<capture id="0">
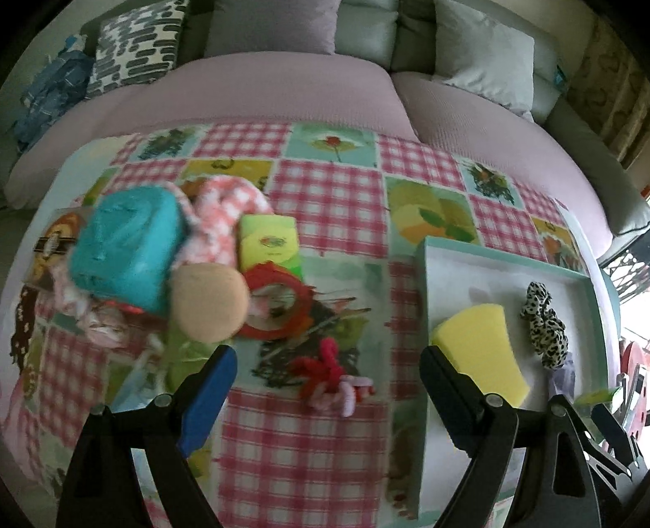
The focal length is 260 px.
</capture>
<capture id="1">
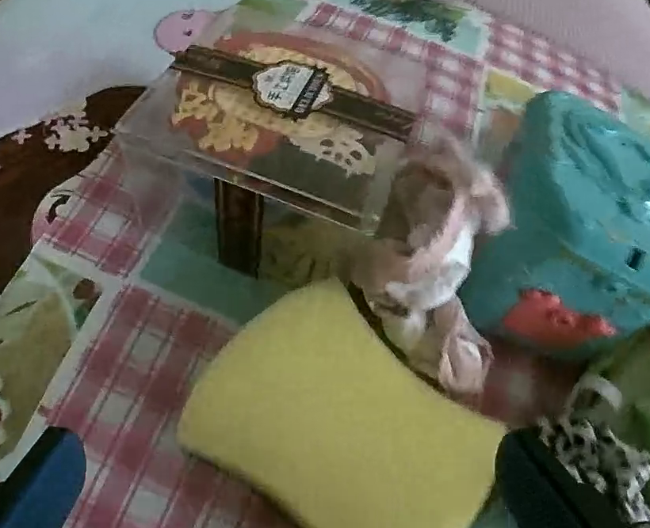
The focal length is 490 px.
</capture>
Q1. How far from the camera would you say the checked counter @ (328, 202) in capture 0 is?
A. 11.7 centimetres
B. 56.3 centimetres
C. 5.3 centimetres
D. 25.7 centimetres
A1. D.

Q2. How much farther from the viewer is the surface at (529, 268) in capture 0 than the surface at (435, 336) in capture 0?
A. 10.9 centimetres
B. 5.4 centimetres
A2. B.

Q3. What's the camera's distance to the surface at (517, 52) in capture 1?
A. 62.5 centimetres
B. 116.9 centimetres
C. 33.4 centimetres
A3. C.

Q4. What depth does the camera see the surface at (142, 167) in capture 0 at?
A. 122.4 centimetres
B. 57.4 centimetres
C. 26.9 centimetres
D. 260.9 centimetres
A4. C.

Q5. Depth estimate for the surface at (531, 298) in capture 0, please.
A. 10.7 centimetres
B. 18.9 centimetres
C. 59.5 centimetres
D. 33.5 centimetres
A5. B.

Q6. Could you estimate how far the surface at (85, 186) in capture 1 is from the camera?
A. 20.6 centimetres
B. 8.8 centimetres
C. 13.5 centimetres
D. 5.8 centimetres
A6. A.

